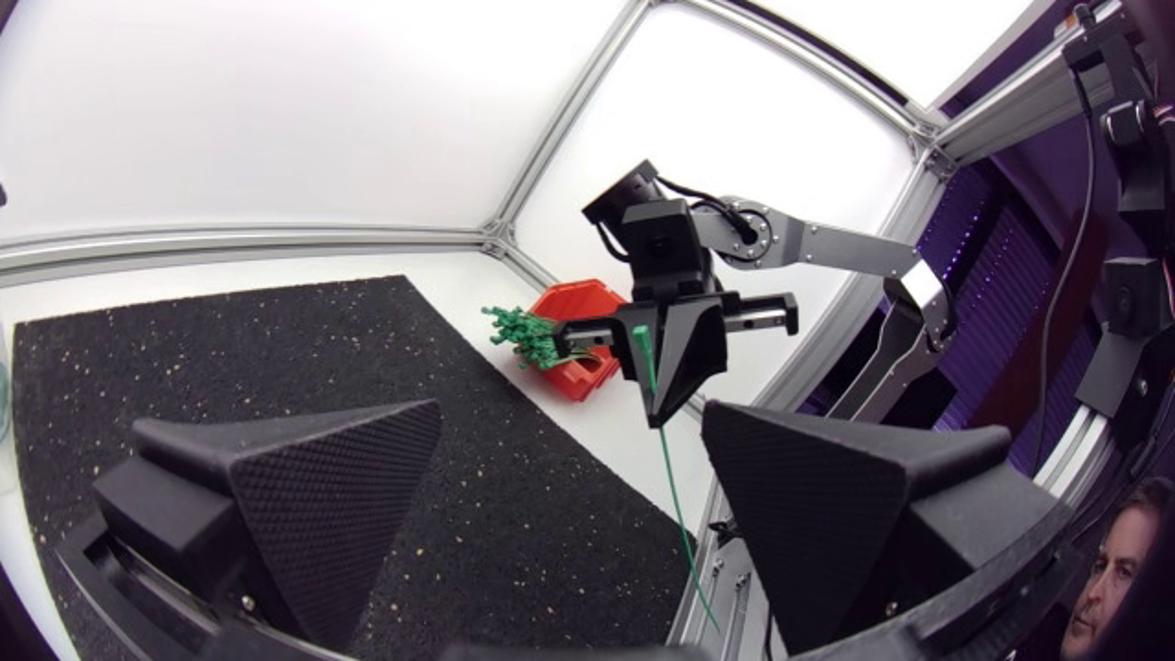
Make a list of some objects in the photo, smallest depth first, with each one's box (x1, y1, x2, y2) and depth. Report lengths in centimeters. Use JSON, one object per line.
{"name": "black speckled mat", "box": [13, 277, 688, 659], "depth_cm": 35.0}
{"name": "red plastic bin", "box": [531, 279, 626, 402], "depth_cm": 58.2}

